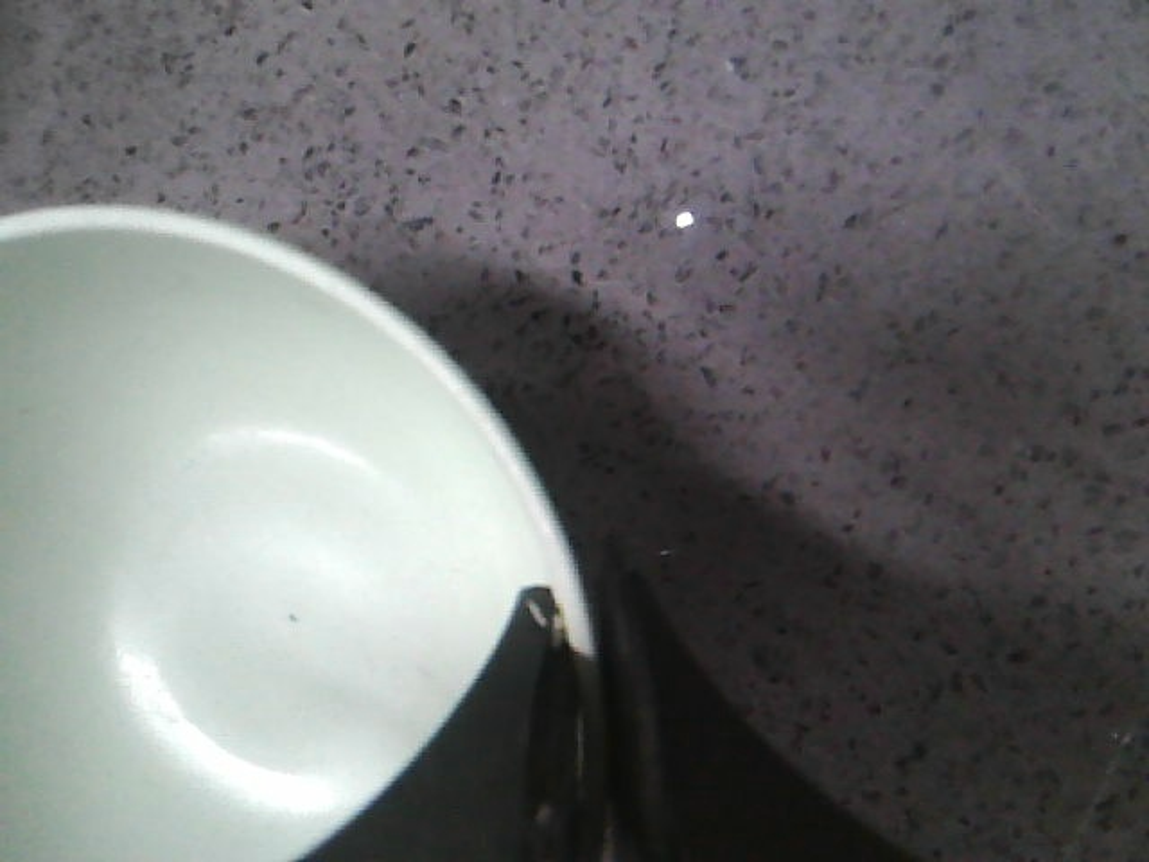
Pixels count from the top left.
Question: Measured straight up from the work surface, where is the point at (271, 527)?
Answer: Its height is 1.6 centimeters.

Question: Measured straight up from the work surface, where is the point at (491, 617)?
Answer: Its height is 2.1 centimeters.

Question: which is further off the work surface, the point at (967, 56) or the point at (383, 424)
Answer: It's the point at (383, 424).

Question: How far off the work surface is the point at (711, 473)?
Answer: It's 0.0 centimeters up.

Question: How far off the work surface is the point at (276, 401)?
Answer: Its height is 2.7 centimeters.

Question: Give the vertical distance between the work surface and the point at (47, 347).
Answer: It's 4.5 centimeters up.

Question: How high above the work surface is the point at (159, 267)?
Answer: Its height is 5.5 centimeters.

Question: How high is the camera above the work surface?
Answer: It's 16.3 centimeters up.

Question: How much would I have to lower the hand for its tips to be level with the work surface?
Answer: The tips are 4.5 centimeters up.

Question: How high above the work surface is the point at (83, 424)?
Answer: Its height is 3.3 centimeters.

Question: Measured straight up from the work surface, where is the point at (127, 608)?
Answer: Its height is 1.7 centimeters.

